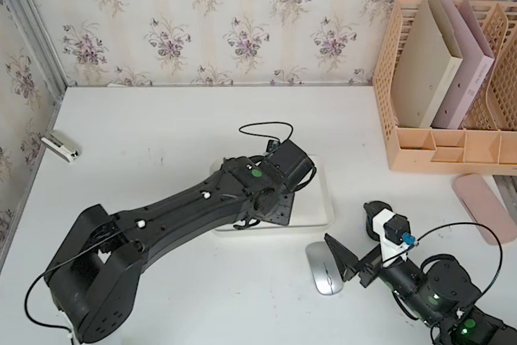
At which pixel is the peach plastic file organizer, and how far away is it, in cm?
(497, 134), 101.5 cm
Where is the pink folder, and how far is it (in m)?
(475, 65), 0.882 m
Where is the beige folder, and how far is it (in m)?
(425, 64), 1.018 m
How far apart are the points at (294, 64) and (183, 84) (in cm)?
32.6
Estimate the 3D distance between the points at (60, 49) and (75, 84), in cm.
12.0
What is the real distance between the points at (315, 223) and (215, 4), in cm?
58.2
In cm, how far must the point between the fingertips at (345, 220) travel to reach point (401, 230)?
14.4
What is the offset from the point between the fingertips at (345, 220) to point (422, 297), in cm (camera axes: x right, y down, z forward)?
8.4, 8.2, -13.2
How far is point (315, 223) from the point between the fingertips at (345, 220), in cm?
19.6
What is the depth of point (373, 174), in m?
1.05
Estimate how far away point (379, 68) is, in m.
1.19
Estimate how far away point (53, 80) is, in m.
1.21
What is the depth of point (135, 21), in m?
1.12
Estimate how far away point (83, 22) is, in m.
1.12
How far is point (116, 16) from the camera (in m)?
1.11
